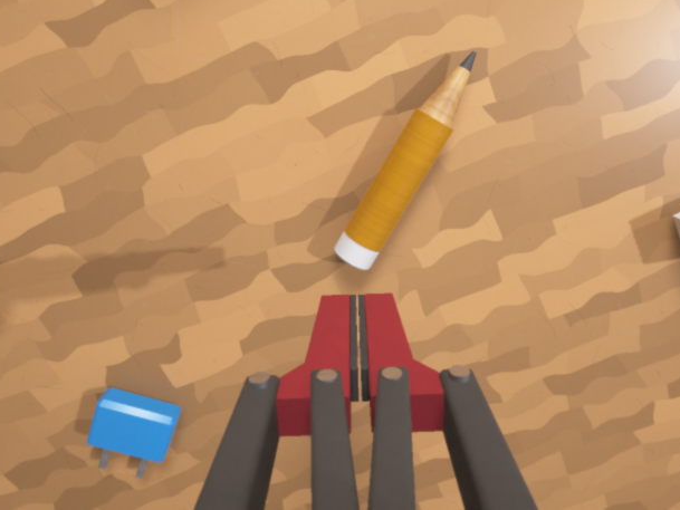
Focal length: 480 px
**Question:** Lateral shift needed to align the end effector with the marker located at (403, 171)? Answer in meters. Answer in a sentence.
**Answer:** The horizontal offset in the image from the tool tip to the marker located at (403, 171) is 0.020m to the right.

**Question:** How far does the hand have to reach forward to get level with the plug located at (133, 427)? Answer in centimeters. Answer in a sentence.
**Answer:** Along where the gripper points, the separation between its tips and the plug located at (133, 427) is 5.4cm.

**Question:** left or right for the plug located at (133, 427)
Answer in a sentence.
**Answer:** Measured against the claw, the plug located at (133, 427) lies left.

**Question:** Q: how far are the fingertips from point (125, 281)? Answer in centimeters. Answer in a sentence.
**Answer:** Point (125, 281) sits 12.8cm from the gripper's fingertips.

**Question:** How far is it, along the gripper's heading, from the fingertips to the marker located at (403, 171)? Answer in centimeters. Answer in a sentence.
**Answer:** The axial distance from the jaws to the marker located at (403, 171) is 5.3cm.

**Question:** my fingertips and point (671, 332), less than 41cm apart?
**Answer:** Yes

